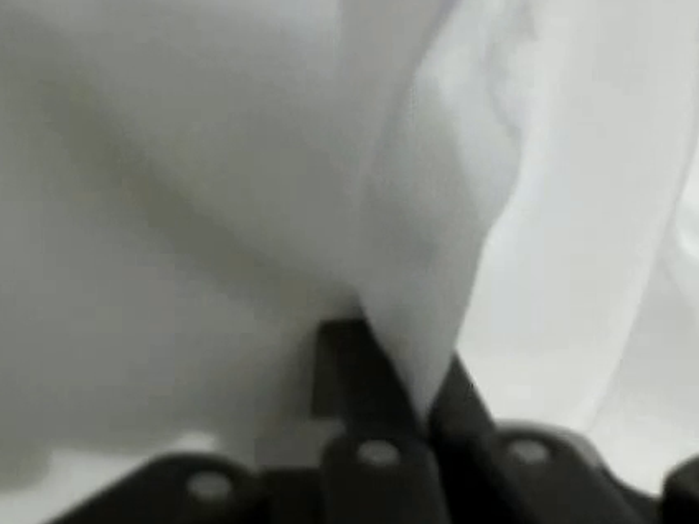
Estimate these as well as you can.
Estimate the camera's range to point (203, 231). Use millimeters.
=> 163 millimeters
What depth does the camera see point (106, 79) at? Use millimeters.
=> 157 millimeters
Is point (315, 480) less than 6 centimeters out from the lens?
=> nope
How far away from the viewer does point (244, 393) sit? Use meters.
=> 0.168 meters
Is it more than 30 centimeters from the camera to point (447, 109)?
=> nope
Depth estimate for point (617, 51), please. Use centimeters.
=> 17.2 centimeters
